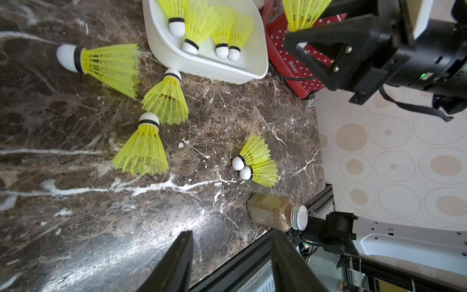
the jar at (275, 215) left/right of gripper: right
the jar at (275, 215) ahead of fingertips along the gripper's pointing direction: 16.0 centimeters
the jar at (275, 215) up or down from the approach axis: down
